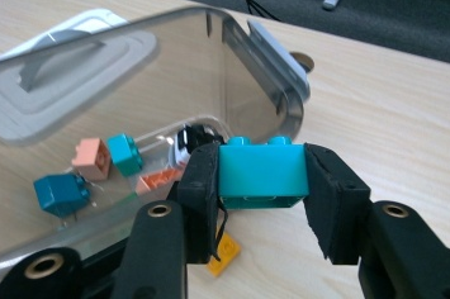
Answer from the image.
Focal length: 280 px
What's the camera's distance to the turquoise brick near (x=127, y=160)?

Around 10.6 inches.

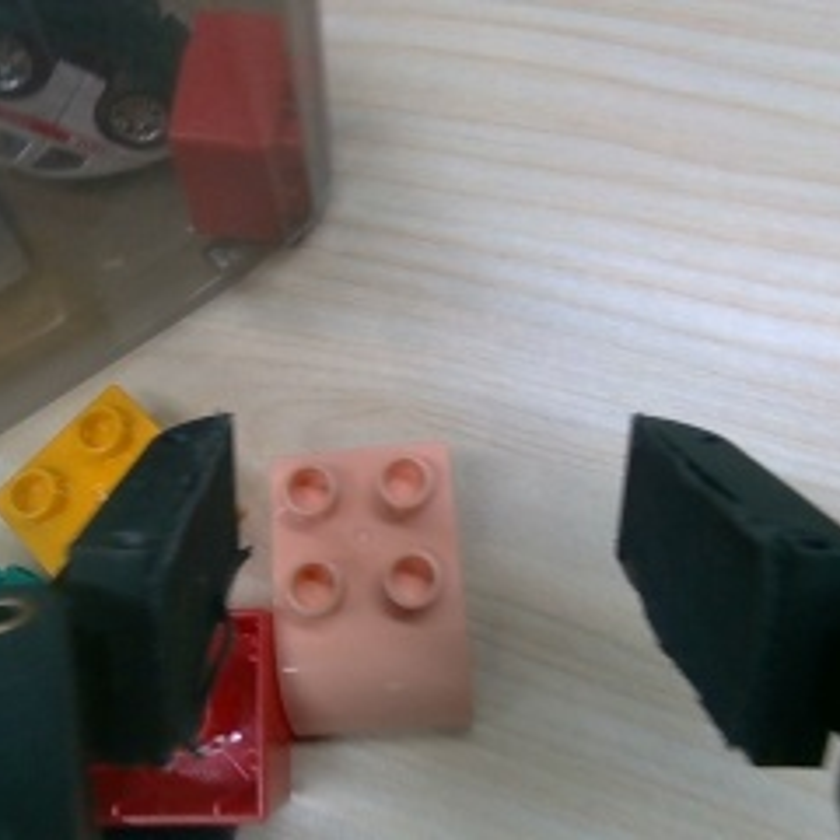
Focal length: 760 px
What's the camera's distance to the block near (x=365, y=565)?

Around 5.0 inches.

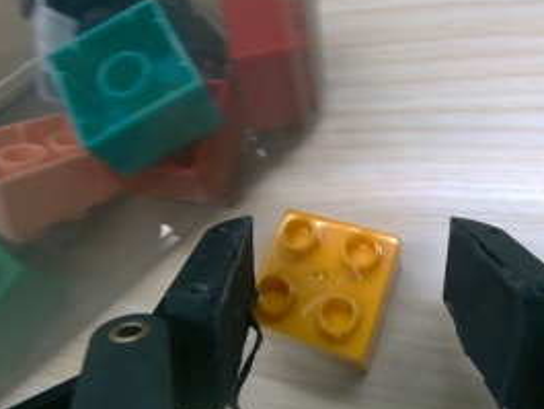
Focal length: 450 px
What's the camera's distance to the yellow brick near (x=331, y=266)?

Around 3.8 inches.

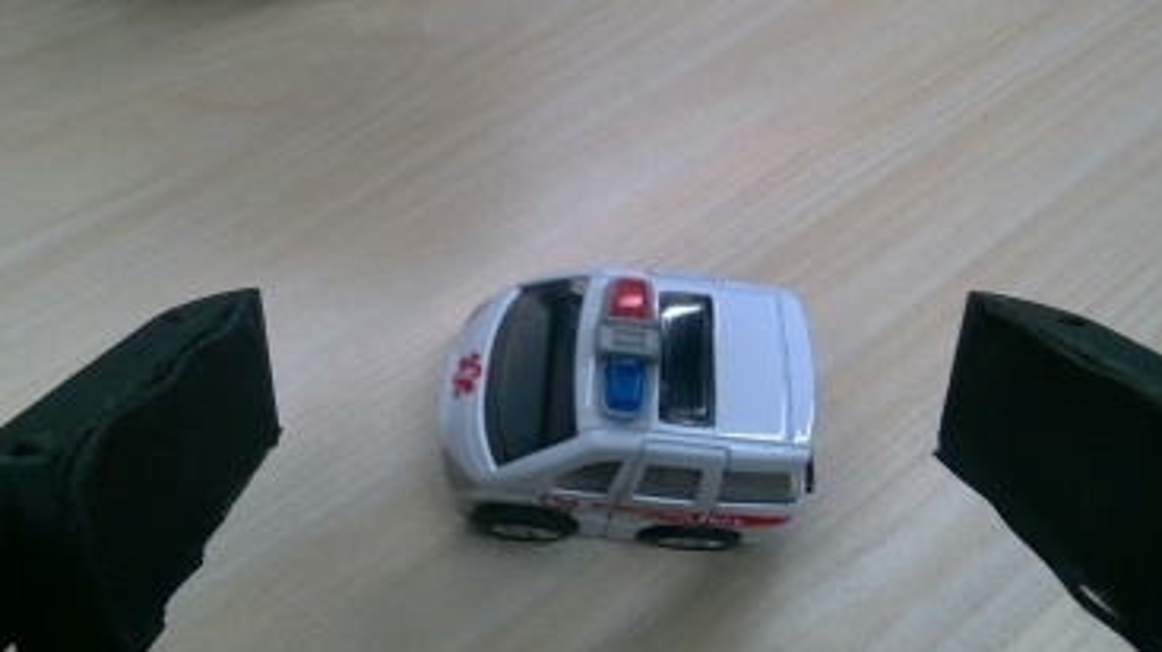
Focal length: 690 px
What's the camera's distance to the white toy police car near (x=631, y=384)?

Around 4.0 inches.

